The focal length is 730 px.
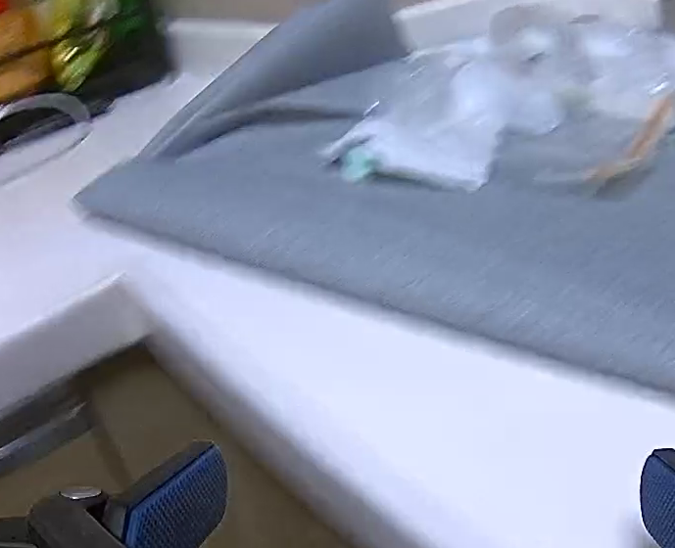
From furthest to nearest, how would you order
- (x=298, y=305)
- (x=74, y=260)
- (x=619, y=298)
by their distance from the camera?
(x=74, y=260)
(x=298, y=305)
(x=619, y=298)

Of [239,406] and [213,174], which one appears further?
[213,174]

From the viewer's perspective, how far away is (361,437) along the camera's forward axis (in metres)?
0.234

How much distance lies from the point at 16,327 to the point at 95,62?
44.3 cm

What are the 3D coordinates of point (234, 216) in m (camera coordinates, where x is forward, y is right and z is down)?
(0.358, -0.051, -0.028)

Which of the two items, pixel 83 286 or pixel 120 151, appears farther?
pixel 120 151

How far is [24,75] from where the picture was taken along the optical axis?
67.0 centimetres

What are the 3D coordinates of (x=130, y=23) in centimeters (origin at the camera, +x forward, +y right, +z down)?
(71.6, -22.1, -25.8)

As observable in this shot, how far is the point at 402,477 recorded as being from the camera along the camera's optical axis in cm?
21.6

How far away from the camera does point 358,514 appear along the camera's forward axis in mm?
222

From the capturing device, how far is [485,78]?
0.405 m

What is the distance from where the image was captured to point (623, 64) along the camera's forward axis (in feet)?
1.288

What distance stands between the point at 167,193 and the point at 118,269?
0.054 m

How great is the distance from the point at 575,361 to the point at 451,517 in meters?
0.069

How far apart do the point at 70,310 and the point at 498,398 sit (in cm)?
22.7

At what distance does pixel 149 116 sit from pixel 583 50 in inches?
15.80

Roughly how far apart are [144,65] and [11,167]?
0.646ft

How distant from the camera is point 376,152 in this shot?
382mm

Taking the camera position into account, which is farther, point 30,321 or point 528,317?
point 30,321

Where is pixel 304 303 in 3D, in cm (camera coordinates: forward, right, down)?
(31.1, -1.4, 1.3)

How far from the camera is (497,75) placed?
0.405 meters

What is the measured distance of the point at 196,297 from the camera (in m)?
0.335

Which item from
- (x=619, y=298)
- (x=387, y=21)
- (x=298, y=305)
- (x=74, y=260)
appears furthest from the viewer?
(x=387, y=21)
